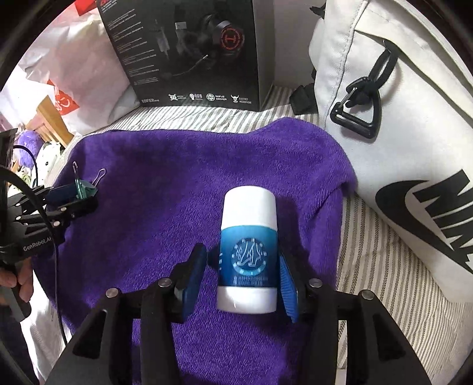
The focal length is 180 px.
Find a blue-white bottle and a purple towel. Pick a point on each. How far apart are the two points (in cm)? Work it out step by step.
Blue-white bottle: pixel (248, 272), depth: about 8.9 cm
Purple towel: pixel (165, 185), depth: about 16.4 cm
Gap in the image plane: about 9.2 cm
Depth gap = 16.4 - 8.9 = 7.5 cm
Total distance = sqrt(gap in the image plane^2 + depth gap^2) = sqrt(9.2^2 + 7.5^2) = 11.9 cm
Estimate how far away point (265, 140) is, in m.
0.133
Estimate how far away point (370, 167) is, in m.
0.101
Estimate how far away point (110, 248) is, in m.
0.139
